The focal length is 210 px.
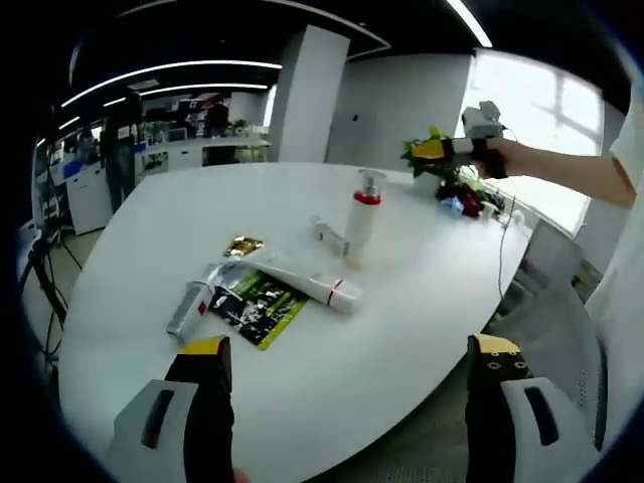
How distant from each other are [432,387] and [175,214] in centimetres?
62.0

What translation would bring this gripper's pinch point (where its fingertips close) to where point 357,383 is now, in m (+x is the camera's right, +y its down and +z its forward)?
(0.019, 0.094, 0.069)

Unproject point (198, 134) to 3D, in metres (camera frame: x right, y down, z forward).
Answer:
(-2.625, -2.069, 2.817)

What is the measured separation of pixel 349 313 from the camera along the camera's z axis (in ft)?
0.92

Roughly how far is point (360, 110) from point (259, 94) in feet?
10.77

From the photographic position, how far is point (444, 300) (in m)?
0.34

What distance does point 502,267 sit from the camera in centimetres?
50.8

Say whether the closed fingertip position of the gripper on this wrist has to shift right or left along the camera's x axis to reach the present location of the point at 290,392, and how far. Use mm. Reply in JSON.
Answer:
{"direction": "left", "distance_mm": 49}

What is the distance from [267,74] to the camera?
3785mm

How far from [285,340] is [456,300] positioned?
0.986 feet

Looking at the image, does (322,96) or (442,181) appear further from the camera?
(322,96)

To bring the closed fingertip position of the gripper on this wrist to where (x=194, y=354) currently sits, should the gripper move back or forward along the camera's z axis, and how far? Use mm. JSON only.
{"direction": "back", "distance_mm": 51}

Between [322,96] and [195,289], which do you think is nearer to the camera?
[195,289]

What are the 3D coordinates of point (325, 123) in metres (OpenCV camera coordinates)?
(-0.235, -1.729, 2.599)

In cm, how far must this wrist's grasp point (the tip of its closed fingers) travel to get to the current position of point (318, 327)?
14.0

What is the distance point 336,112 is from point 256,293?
3.71 m

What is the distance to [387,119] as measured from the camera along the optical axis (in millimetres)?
2509

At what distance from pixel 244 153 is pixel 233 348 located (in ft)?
10.95

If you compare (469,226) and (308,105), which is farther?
(308,105)

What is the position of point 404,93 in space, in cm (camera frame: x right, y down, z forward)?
(82.0, -206.0, 220.5)

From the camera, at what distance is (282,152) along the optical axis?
8.251ft

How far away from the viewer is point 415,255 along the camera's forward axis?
46.2 cm

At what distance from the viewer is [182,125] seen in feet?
8.73

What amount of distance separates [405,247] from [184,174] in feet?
3.02

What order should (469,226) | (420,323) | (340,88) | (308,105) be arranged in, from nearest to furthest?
(420,323) → (469,226) → (308,105) → (340,88)

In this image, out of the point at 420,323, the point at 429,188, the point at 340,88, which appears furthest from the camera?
the point at 340,88

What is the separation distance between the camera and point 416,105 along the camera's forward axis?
84.62 inches
